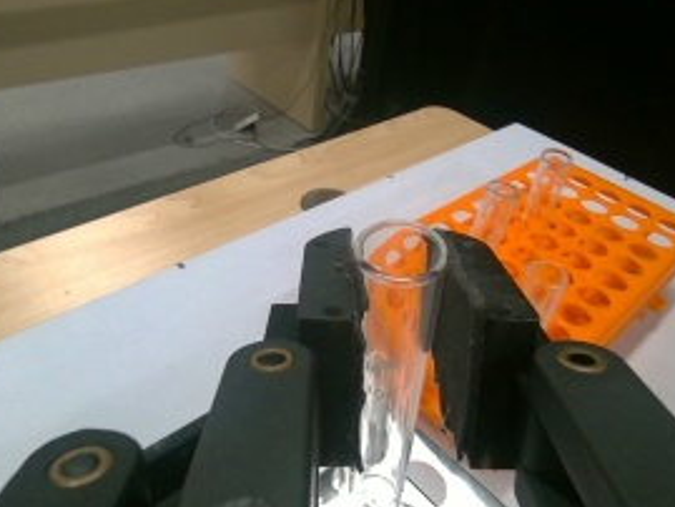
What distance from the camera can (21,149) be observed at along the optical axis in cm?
170.8

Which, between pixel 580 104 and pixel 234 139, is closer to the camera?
pixel 580 104

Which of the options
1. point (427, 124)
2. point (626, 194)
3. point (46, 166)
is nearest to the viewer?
point (626, 194)

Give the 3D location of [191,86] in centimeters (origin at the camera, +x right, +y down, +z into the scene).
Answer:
(-58.2, -66.6, 219.1)

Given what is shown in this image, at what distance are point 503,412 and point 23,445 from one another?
24.6 cm

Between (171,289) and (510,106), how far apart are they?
3.690 ft

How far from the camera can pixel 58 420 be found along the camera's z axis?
259mm

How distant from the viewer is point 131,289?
331 millimetres

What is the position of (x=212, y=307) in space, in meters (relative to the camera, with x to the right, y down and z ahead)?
(-0.075, 0.033, 0.327)

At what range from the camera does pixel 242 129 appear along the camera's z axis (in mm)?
1937

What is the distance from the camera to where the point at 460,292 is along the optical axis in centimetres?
8.7

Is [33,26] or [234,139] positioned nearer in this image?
[33,26]

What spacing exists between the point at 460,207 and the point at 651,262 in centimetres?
11.8

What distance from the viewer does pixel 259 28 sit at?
5.343 feet

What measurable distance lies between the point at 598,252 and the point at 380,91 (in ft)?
3.871

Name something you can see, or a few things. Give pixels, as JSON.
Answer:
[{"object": "clear glass test tube", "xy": [390, 345]}]

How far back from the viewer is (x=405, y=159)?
535 mm

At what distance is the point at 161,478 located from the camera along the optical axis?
65mm
